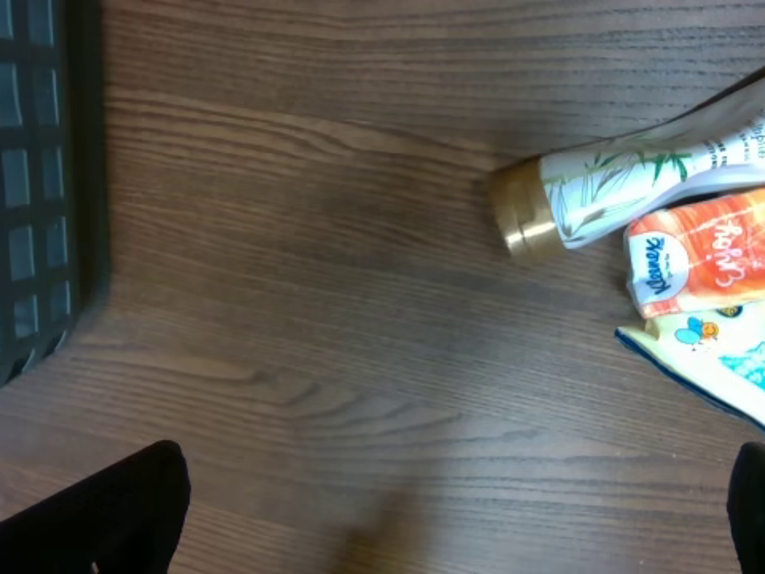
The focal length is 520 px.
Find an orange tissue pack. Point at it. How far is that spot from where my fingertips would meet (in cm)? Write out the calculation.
Where the fingertips would meet: pixel (444, 471), depth ≈ 9.5 cm
Orange tissue pack: pixel (729, 247), depth ≈ 23.2 cm
Forward = object depth - fingertip depth = 23.2 - 9.5 = 13.7 cm
Right of the fingertips ≈ 12.7 cm
Down from the fingertips ≈ -5.2 cm
Total distance = sqrt(forward^2 + right^2 + down^2) = sqrt(13.7^2 + 12.7^2 + (-5.2)^2) = 19.4 cm
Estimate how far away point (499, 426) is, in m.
0.324
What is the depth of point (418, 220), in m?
0.292
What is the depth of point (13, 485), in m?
0.400
